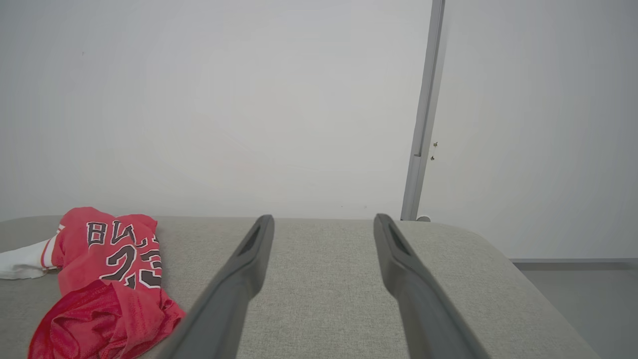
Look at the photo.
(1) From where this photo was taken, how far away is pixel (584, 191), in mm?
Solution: About 706 mm from the camera.
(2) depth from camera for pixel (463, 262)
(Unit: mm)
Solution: Pixel (463, 262) sits about 389 mm away.
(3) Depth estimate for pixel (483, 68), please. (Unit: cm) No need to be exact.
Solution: It's 60 cm away.
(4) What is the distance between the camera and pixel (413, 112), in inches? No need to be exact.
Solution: Close to 23 in.
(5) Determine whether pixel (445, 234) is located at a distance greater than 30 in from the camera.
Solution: no
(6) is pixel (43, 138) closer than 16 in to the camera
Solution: no
